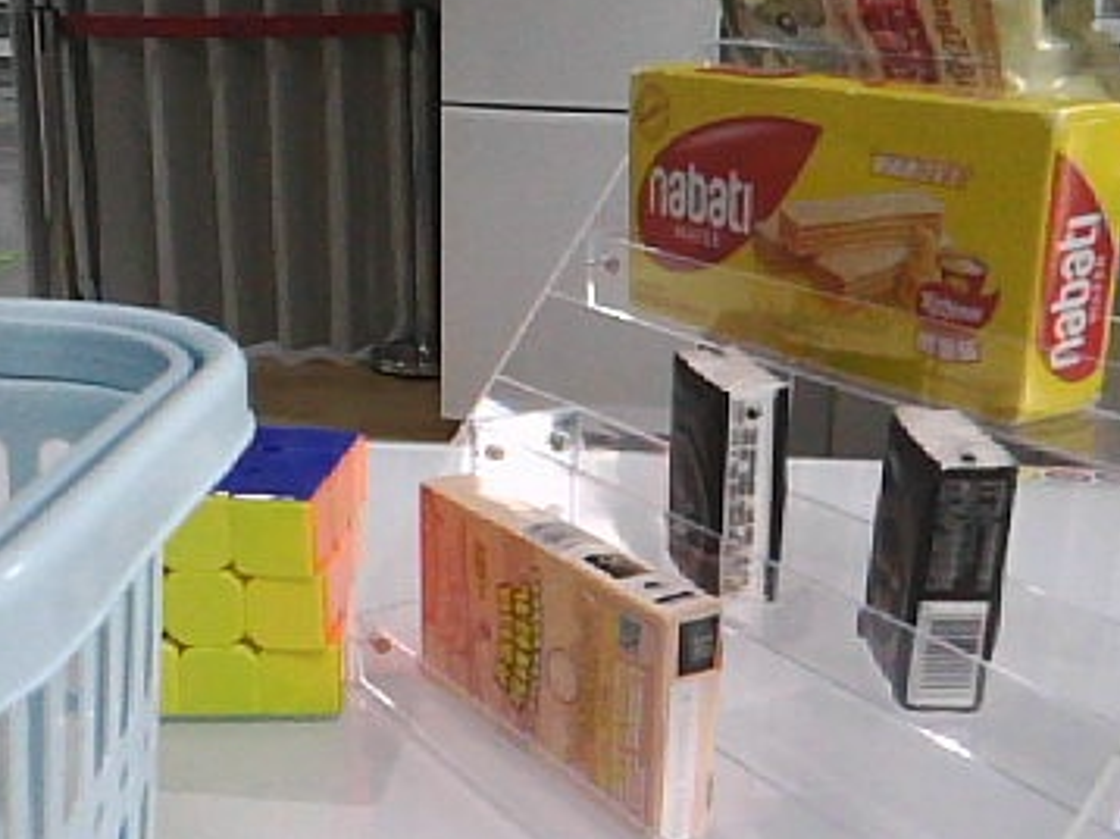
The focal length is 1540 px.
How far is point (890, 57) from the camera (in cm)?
52.9
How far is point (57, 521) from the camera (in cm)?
24.8
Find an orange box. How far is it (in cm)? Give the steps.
Location: (915, 242)
Endpoints: (861, 381), (886, 88)
Span in the image = sqrt((886 - 861)^2 + (381 - 88)^2) = 294 px
Actual span: about 9.1 cm
Distance from the camera = focal length * actual span / span in the image = 1540 * 9.1 / 294 = 47.7 cm
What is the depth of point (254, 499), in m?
0.55
